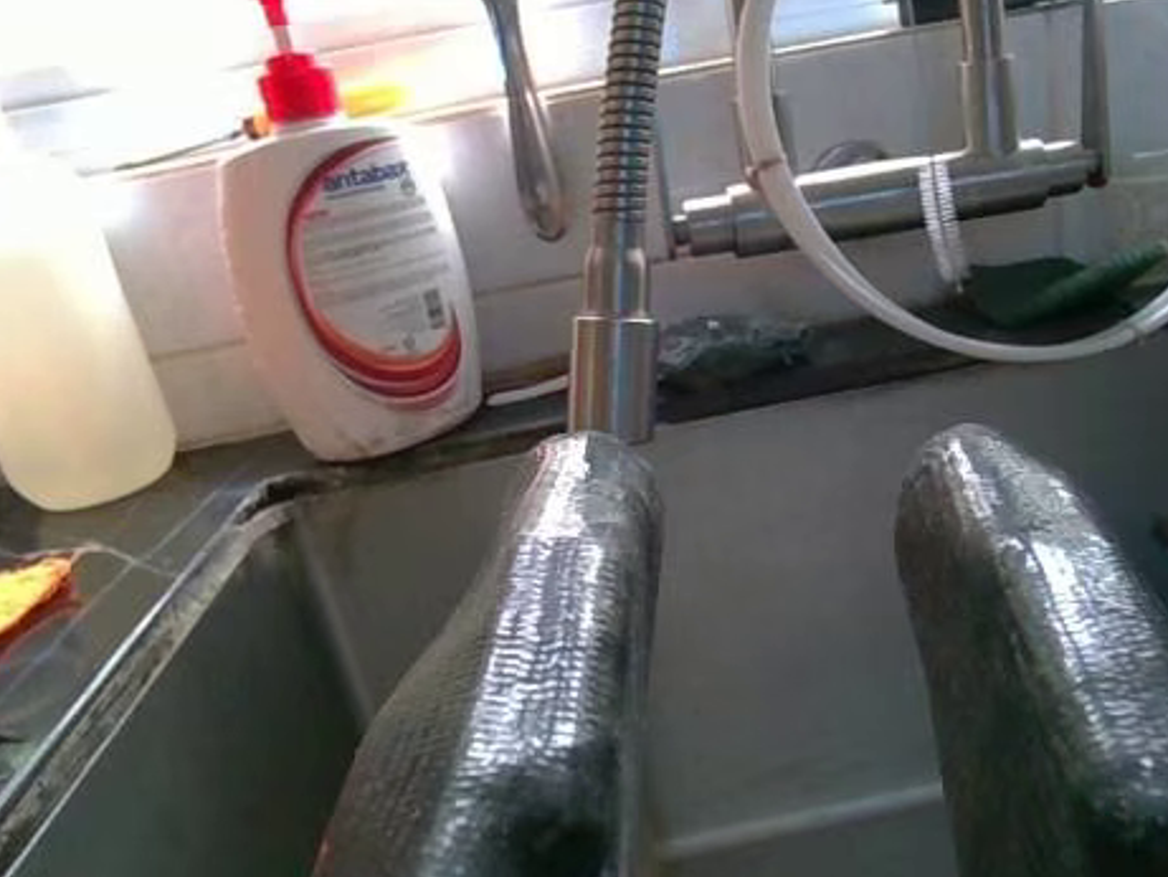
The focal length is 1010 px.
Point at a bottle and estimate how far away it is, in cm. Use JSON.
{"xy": [335, 216], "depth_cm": 39.7}
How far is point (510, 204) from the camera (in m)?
0.463
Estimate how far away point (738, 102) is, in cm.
40.1
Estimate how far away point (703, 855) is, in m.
0.496
